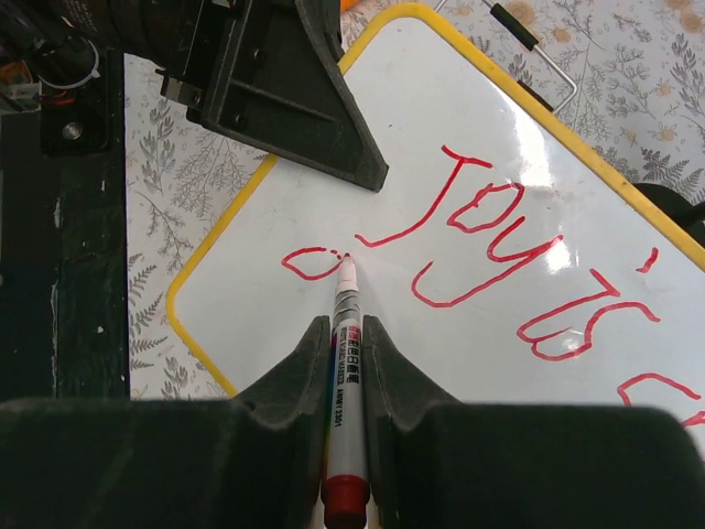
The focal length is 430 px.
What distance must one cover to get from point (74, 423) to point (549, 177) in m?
0.181

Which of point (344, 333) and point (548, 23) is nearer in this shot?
point (344, 333)

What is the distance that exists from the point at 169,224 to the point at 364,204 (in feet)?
0.995

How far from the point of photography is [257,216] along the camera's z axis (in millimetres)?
222

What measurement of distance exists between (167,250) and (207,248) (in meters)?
0.225

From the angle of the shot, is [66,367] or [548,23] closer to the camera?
[66,367]

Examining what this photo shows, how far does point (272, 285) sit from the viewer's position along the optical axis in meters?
0.222

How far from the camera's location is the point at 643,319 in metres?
0.167

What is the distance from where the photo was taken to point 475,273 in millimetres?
188

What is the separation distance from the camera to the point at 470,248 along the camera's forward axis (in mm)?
188

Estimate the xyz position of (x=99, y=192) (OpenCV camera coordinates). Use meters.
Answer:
(-0.263, -0.080, 0.445)

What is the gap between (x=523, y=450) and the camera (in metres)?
0.032

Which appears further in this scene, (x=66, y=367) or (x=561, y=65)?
(x=561, y=65)

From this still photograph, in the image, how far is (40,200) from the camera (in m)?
0.440

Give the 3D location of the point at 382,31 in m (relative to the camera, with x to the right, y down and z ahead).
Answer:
(0.013, -0.106, 0.191)

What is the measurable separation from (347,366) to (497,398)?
10.2 cm

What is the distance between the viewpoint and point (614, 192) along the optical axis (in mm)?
168

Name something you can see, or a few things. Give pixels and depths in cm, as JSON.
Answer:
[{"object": "red marker", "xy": [345, 353], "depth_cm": 12.1}]
